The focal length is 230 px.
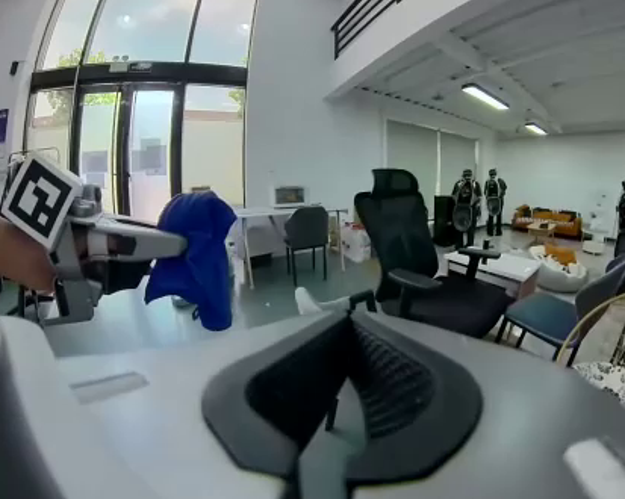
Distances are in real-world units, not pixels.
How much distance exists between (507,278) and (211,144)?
366.3 cm

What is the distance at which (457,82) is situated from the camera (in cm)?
219.9

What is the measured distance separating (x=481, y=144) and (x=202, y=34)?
636.5cm

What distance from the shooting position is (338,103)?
119.76 inches

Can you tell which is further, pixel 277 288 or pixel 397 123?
pixel 397 123

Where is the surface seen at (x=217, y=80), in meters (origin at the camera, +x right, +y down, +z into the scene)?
(-1.458, -2.300, 2.631)

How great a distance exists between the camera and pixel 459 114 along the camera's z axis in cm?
360.8

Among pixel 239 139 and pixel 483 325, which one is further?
pixel 239 139

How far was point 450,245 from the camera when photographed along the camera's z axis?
3928mm

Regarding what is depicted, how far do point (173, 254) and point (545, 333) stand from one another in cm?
119.9

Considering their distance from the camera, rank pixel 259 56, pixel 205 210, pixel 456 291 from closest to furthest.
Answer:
1. pixel 205 210
2. pixel 456 291
3. pixel 259 56

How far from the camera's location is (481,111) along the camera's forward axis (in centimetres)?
317.0

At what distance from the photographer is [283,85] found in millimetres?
2722

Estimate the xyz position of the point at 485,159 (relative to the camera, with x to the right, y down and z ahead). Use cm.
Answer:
(435.2, -214.7, 445.1)

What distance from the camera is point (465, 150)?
4.280 m

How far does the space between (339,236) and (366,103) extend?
7.825 ft

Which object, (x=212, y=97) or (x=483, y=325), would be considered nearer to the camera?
(x=483, y=325)

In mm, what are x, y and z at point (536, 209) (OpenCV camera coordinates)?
(5301, -709, 3853)

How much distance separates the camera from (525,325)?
732 millimetres

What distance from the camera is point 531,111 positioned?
2.541 m

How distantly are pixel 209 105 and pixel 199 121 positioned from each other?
28.7 centimetres

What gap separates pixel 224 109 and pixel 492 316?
3.732 meters

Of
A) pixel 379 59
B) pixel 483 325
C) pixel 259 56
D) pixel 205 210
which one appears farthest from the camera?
pixel 259 56
